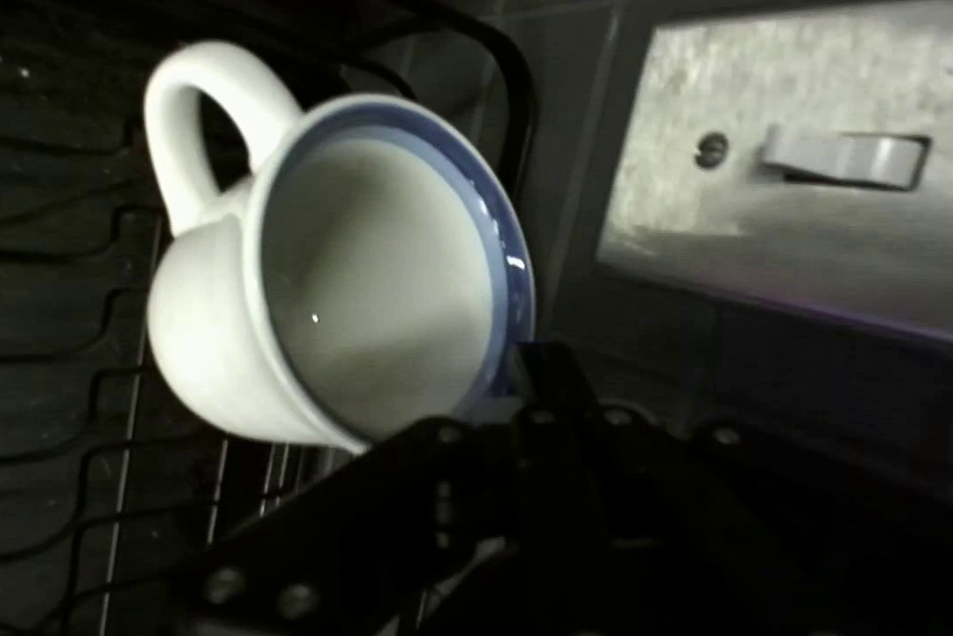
Side to side, the width of the toggle switch is about 1cm.
The estimated depth of the metal plate from the camera is 14cm.
